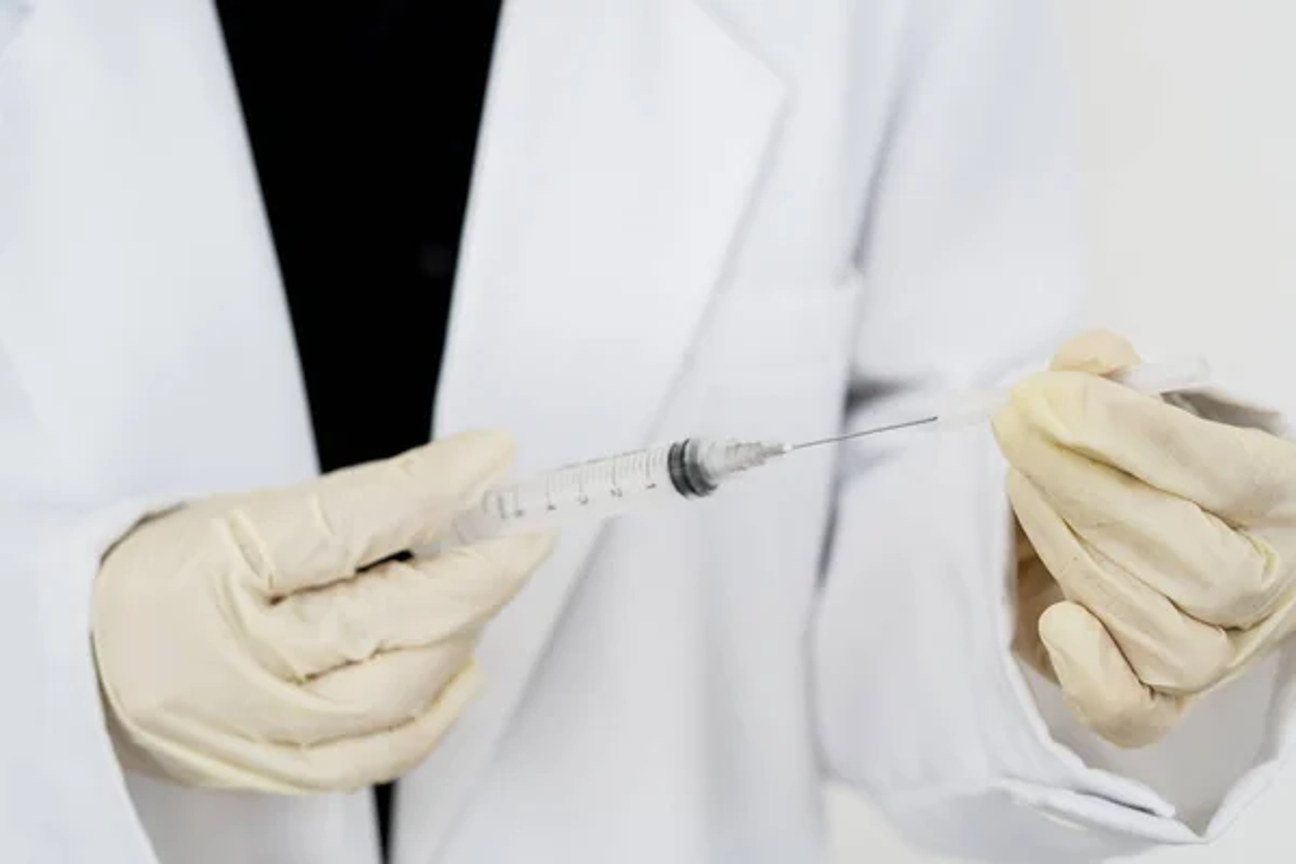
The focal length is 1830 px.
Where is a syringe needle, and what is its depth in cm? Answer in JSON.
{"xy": [865, 433], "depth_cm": 45.7}
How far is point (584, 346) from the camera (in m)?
0.511
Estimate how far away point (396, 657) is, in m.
0.452
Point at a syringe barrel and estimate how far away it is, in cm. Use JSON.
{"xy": [569, 495], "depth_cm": 46.1}
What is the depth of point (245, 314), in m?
0.502
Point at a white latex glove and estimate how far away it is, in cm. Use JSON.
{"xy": [305, 623], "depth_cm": 44.8}
